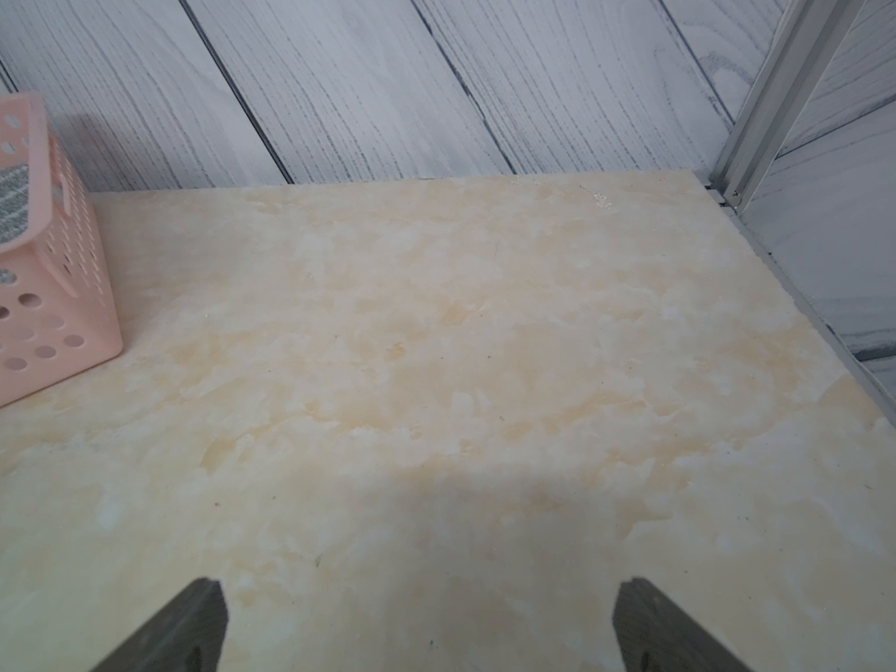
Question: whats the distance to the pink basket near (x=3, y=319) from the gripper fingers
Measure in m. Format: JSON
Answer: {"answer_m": 0.267}

